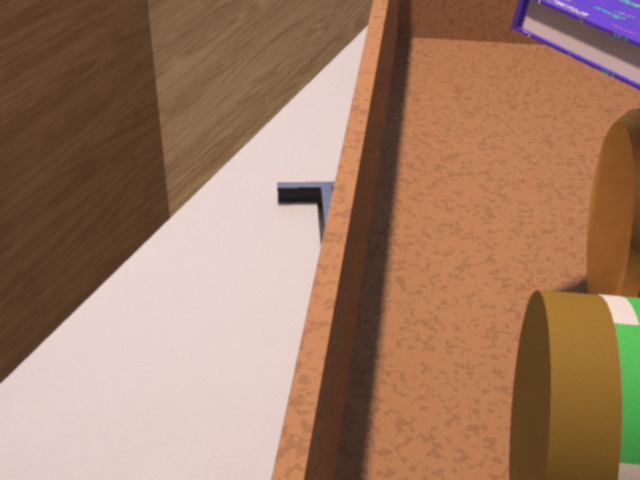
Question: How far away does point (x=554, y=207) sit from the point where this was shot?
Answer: 37.1 cm

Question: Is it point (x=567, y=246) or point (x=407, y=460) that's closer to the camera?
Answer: point (x=407, y=460)

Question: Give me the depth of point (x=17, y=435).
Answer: 27.1 cm

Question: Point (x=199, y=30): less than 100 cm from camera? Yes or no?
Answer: no

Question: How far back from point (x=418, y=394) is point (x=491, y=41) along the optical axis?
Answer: 22.7 cm

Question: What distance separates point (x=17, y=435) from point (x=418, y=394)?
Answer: 12.2 cm

